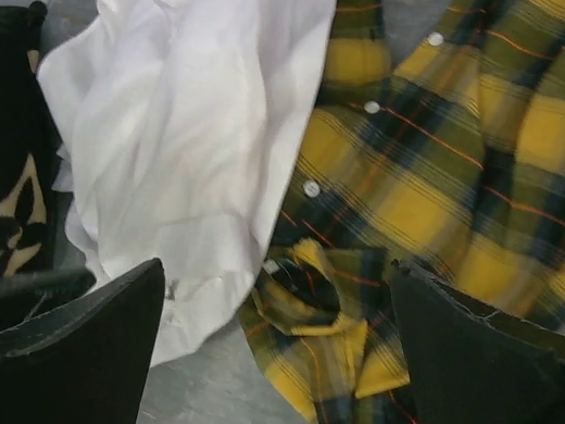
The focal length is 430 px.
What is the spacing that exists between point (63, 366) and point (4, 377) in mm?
17

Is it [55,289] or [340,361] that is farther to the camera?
[340,361]

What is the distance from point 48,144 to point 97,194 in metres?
0.177

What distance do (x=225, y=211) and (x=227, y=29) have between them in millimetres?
138

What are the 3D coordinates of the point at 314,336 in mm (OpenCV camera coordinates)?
(28, 108, 363)

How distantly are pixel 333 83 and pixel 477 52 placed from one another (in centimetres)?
13.2

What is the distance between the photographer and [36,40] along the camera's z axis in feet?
1.826

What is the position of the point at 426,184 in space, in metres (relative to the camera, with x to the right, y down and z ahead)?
(0.126, -0.024, 0.372)

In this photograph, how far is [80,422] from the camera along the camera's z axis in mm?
85

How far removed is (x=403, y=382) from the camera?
0.339m

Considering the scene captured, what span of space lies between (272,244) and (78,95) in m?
0.295

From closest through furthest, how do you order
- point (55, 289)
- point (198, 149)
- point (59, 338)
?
point (59, 338) → point (55, 289) → point (198, 149)

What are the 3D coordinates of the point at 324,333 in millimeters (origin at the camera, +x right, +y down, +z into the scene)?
(35, 101, 349)

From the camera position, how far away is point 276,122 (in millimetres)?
340

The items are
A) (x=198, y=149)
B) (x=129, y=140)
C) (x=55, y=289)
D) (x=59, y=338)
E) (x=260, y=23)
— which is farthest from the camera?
(x=129, y=140)

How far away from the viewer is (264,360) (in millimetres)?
382

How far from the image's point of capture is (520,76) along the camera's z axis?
37.3cm

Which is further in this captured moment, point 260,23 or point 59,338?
point 260,23

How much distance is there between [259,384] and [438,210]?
0.243 meters

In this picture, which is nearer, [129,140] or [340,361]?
[340,361]

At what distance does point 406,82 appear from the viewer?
0.397 metres

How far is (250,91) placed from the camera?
30.7 cm

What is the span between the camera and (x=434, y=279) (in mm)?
120
